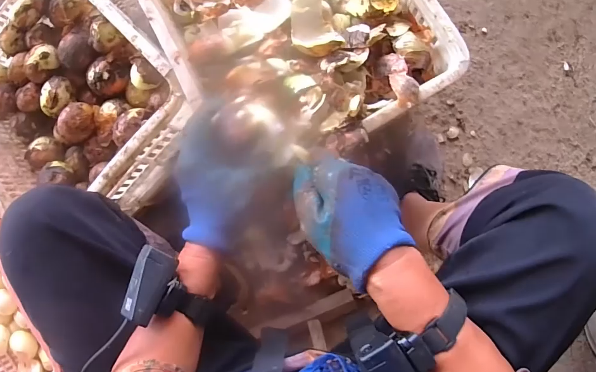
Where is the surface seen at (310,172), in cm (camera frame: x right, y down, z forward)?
(1.1, -1.2, 34.1)

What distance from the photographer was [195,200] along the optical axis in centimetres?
36.7

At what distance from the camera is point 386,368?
272 millimetres

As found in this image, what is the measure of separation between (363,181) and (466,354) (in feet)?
0.557

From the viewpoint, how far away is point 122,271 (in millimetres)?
319

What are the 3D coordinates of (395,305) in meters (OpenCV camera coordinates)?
(0.079, 0.094, 0.294)

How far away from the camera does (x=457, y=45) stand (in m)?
0.439

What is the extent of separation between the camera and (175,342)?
1.064 ft

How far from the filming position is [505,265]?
12.12 inches

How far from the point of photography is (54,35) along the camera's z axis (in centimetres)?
59.8

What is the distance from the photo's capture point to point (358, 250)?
12.14 inches

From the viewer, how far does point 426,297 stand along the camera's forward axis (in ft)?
0.962

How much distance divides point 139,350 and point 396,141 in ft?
1.919

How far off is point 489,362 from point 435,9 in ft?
1.334

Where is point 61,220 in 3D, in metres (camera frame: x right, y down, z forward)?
(-0.220, 0.028, 0.315)
